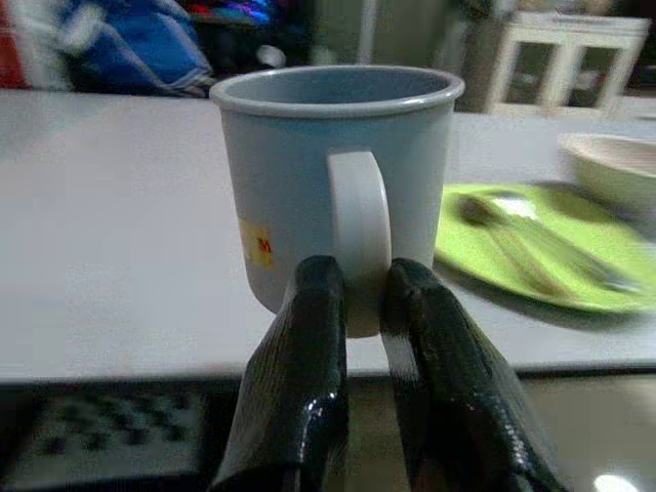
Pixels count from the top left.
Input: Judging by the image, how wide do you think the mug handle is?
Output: Roughly 1.3 cm.
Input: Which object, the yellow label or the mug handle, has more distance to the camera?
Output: The yellow label.
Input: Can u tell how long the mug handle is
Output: Roughly 4.5 cm.
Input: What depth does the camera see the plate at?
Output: Roughly 36.3 cm.
